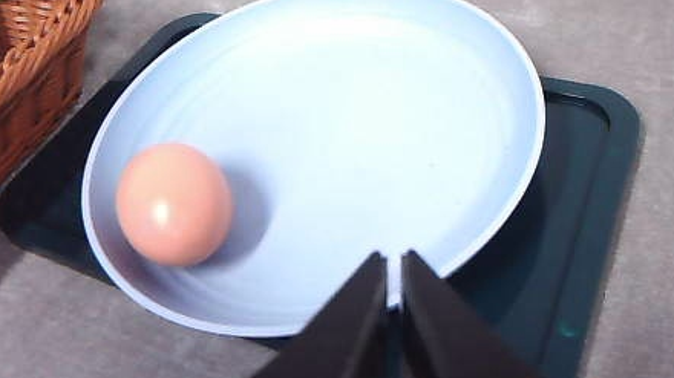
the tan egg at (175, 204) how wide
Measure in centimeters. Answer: about 4.4 cm
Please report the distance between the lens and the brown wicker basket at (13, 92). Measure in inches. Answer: about 11.9 in
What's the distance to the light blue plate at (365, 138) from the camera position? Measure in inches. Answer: about 12.5 in
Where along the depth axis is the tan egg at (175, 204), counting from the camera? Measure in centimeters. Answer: about 26.0 cm
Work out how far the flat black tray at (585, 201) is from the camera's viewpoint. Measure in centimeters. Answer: about 28.2 cm
